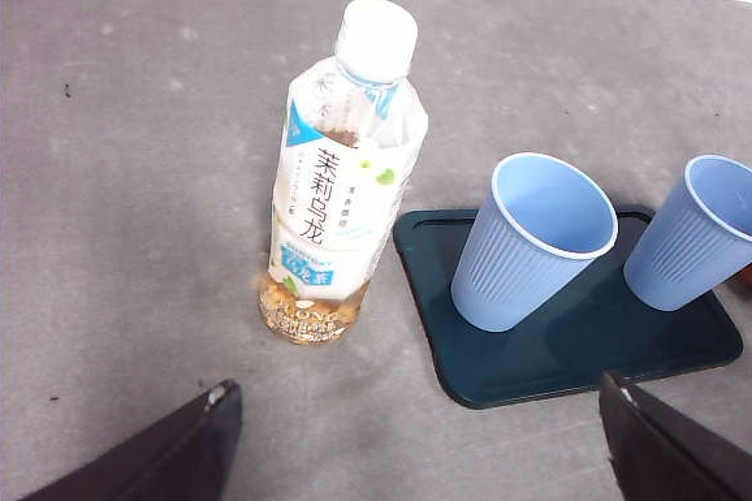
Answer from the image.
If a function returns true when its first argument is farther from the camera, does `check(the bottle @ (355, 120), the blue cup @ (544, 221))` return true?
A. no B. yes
A
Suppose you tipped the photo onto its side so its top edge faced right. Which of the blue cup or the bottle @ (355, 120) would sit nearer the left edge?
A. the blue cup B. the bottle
A
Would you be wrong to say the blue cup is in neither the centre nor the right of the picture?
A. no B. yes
B
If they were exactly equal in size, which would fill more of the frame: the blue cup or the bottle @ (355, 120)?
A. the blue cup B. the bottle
B
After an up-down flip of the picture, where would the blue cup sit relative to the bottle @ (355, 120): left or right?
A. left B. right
B
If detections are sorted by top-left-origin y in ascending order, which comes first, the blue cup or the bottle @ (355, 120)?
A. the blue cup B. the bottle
B
